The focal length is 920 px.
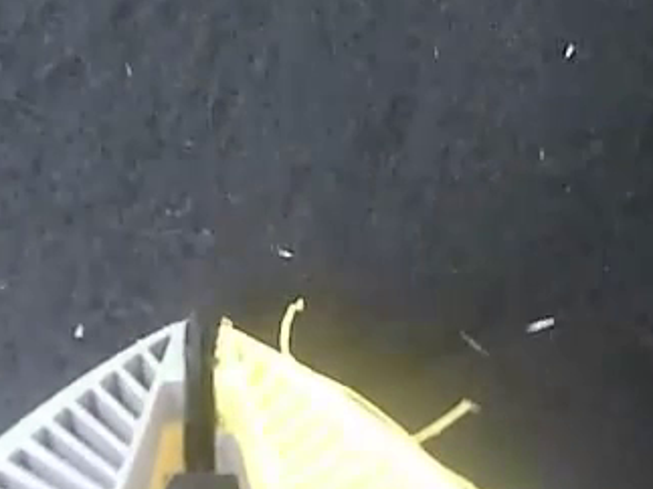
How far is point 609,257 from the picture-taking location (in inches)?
5.40

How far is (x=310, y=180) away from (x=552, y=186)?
0.118ft

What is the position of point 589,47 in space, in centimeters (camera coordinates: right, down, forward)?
(3.9, -2.9, 13.9)

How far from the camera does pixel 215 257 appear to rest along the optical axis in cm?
13.5

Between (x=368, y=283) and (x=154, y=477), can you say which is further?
(x=368, y=283)

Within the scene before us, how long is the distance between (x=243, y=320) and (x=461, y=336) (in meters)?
0.03

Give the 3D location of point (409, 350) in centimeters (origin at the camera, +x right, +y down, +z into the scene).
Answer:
(1.2, 1.5, 13.5)

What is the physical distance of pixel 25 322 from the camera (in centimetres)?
13.4

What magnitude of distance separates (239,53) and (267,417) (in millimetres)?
57

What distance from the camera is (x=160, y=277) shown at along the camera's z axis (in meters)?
0.14

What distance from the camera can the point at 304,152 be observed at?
136 mm

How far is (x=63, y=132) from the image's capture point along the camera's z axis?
0.444ft

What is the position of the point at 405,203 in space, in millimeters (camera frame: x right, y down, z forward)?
(12, -6, 136)

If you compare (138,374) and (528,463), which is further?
(528,463)

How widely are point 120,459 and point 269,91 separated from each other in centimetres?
6.1

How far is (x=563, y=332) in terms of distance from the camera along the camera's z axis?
5.37 inches

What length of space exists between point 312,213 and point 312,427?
0.131ft

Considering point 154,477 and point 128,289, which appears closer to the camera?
point 154,477

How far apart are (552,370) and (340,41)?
0.06 m

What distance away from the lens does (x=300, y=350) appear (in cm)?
13.5

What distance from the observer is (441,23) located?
13.8 cm
